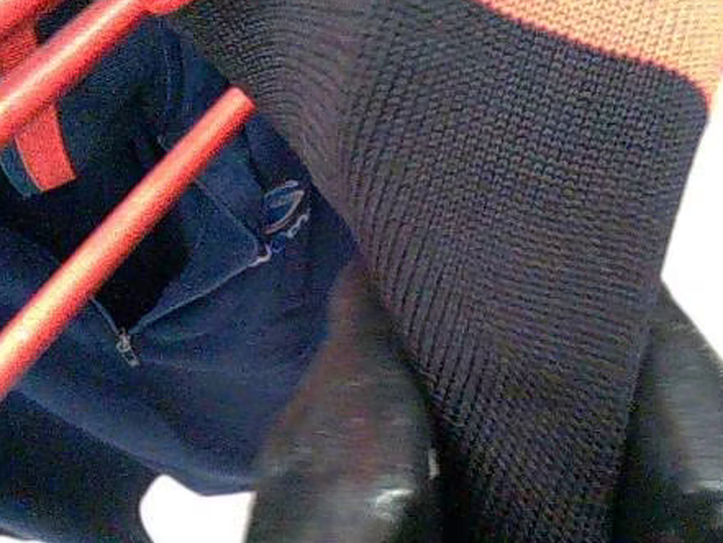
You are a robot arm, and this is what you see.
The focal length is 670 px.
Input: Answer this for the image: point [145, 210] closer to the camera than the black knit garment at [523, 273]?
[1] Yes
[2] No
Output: 2
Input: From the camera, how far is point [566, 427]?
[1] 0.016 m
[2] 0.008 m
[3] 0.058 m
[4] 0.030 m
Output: 3
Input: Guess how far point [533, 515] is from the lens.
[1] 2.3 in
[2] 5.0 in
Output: 1
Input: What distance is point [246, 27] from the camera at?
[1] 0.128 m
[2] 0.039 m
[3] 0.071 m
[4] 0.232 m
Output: 3
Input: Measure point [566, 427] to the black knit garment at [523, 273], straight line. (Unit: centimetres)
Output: 1.5 cm
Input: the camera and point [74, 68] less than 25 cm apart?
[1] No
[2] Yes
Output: 2
